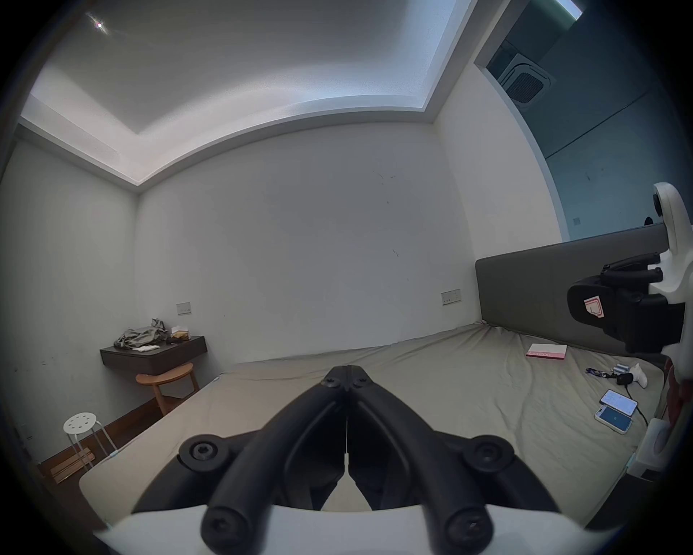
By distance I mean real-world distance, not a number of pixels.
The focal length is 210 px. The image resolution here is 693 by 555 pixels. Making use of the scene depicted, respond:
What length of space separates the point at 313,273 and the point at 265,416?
0.977 meters

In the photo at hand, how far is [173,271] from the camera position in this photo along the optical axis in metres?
1.416

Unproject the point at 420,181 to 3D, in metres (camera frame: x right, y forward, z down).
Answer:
(0.602, 1.486, -0.786)

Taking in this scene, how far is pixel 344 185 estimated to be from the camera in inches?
57.87

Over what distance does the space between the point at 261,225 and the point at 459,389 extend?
5.245ft

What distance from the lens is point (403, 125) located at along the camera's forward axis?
1.500 m

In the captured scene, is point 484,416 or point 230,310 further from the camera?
point 230,310

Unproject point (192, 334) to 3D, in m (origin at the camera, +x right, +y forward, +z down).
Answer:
(-1.336, 1.406, 0.481)

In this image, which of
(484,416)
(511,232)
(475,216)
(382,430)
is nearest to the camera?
(382,430)

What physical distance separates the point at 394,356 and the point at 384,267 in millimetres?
627

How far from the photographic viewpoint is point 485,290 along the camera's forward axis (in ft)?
4.333

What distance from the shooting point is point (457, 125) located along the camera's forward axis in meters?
1.203

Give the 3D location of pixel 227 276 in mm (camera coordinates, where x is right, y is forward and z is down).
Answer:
(-933, 1430, -14)

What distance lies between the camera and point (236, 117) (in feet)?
4.435

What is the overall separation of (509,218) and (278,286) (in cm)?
166.0

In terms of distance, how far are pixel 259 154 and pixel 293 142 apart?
312mm

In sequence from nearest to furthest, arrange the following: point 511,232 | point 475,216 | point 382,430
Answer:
point 382,430 → point 511,232 → point 475,216

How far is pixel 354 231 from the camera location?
146.2cm

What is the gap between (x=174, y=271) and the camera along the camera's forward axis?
1.416m

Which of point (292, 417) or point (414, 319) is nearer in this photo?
point (292, 417)

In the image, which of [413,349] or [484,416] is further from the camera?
[413,349]

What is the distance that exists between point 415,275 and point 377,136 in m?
1.232

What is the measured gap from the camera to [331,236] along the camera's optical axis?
1.457m
